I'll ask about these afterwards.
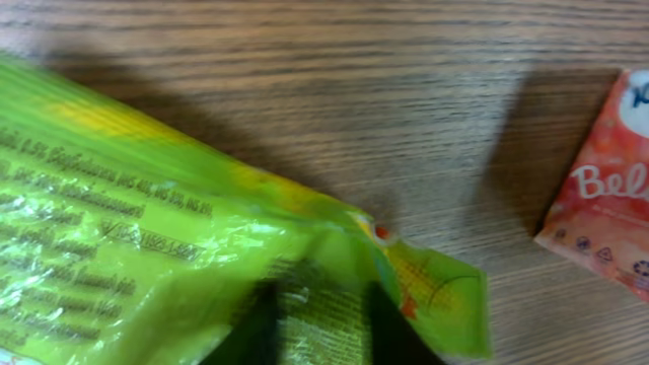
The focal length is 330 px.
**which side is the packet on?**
Right

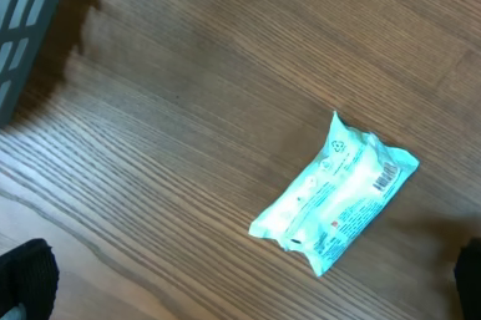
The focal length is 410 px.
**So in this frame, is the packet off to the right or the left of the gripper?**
Right

